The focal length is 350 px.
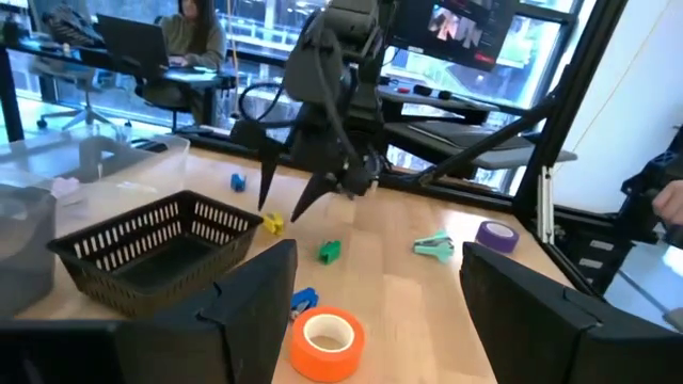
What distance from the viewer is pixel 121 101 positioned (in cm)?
315.9

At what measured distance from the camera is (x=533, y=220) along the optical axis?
2.247 ft

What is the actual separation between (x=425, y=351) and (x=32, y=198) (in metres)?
0.371

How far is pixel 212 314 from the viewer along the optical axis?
0.061m

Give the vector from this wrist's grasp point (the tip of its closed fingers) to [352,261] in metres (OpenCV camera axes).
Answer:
(0.000, 0.066, 0.336)

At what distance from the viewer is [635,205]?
2.287 feet

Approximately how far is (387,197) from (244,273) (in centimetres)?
60.5

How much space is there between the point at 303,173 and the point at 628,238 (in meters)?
0.682

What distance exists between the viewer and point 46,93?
130.19 inches

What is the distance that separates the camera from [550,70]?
307.1 centimetres

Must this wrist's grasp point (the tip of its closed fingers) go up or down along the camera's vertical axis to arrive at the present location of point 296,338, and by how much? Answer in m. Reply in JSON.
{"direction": "down", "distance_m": 0.099}

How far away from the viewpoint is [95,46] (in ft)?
7.057

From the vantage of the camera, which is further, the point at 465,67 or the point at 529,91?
the point at 529,91

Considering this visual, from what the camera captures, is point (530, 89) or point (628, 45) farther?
point (530, 89)

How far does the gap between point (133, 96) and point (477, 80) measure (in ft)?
10.278

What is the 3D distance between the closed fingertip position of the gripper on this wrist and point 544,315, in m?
0.052

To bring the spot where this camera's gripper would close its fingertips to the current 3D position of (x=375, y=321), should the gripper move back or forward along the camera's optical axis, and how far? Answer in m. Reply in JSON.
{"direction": "forward", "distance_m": 0.244}

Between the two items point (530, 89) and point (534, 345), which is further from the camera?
point (530, 89)

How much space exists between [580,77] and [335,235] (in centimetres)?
51.5

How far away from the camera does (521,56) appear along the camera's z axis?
9.986ft

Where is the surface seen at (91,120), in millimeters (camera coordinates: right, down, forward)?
(-2267, -675, 3056)

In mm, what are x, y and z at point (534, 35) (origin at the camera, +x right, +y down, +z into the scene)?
(1646, -1390, 2976)

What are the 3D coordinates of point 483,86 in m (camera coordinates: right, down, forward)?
(1.277, -0.997, 3.156)

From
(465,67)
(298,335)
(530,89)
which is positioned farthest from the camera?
(530,89)

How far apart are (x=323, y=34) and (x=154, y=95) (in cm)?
237.5

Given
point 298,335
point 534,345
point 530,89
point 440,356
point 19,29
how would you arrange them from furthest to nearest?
point 530,89 → point 19,29 → point 440,356 → point 298,335 → point 534,345

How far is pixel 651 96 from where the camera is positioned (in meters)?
2.502
